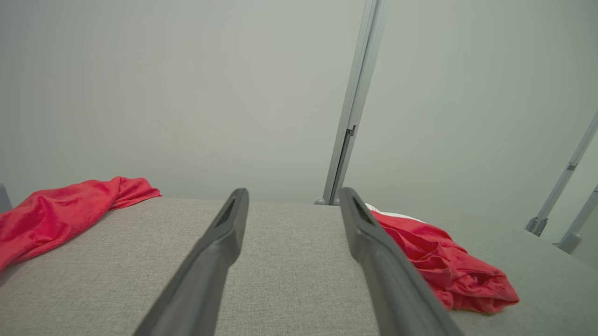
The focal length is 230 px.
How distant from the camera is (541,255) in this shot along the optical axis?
414mm

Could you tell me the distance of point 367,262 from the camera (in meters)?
0.074

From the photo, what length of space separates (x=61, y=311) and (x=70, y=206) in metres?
0.160

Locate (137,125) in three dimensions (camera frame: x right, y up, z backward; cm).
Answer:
(-41.1, 9.7, -57.8)

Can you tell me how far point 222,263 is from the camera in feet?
0.239

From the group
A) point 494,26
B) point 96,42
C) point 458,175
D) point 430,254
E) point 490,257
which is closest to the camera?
point 430,254

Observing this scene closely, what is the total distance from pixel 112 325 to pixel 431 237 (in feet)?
1.117

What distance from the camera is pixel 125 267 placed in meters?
0.252

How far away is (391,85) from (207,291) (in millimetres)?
748

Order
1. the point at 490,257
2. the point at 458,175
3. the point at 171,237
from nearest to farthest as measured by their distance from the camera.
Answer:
the point at 171,237 → the point at 490,257 → the point at 458,175

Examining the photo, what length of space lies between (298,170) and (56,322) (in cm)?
58.8

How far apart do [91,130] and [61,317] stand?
529 millimetres

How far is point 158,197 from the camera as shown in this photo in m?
0.431

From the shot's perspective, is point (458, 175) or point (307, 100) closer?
point (307, 100)

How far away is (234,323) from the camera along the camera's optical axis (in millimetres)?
210

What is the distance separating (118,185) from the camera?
0.398 metres

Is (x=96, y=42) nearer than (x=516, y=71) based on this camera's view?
Yes

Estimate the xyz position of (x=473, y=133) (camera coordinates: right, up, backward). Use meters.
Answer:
(0.614, 0.106, -0.795)

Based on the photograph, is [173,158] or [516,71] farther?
[516,71]

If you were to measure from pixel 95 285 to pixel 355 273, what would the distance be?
287 millimetres

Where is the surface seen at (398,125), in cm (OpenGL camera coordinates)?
(31.9, 12.3, -73.9)

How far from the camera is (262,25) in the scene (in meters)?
0.560

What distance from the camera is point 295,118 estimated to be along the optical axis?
661 mm
